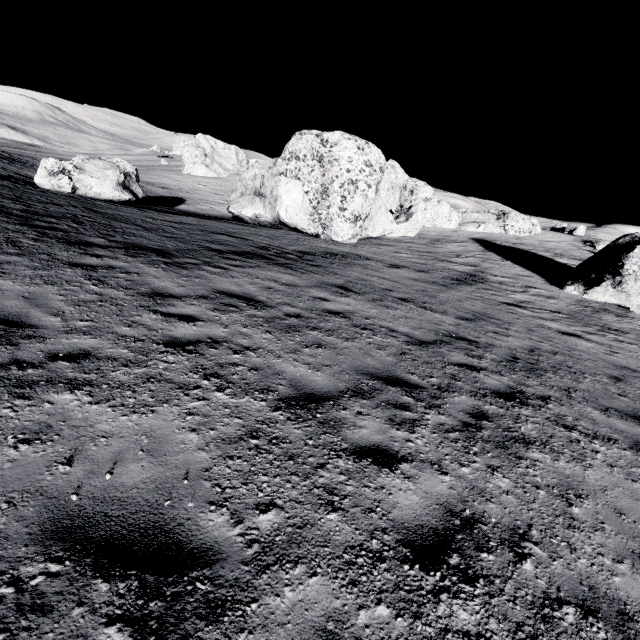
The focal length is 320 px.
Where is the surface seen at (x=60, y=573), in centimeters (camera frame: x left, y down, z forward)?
(162, 158, 199)

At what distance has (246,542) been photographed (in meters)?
2.43

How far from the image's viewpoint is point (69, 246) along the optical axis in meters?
8.20

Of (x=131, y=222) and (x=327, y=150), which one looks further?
(x=327, y=150)

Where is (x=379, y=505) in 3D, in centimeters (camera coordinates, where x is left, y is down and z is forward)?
(-56, 175, 303)

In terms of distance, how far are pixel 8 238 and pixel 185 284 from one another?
448cm

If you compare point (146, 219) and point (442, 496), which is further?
point (146, 219)

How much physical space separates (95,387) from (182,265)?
597 centimetres

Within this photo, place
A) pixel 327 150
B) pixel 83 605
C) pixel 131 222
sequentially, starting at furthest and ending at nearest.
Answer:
pixel 327 150 > pixel 131 222 > pixel 83 605

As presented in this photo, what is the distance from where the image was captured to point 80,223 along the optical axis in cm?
1112

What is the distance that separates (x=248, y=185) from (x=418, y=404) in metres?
27.1

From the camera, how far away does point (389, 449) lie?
12.5 ft

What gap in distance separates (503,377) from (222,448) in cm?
605

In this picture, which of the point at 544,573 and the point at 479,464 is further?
the point at 479,464

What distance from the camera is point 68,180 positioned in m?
18.8

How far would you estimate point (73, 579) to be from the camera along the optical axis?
6.49 ft

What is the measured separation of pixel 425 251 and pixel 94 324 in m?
25.5

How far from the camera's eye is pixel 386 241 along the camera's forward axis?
29562mm

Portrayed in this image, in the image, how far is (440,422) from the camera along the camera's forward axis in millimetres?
4605

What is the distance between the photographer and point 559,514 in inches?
137

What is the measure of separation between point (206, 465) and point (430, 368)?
467cm

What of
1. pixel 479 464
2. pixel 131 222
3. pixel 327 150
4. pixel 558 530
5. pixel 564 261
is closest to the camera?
pixel 558 530

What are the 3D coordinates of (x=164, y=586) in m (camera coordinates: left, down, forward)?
(1.00, 1.71, 2.05)
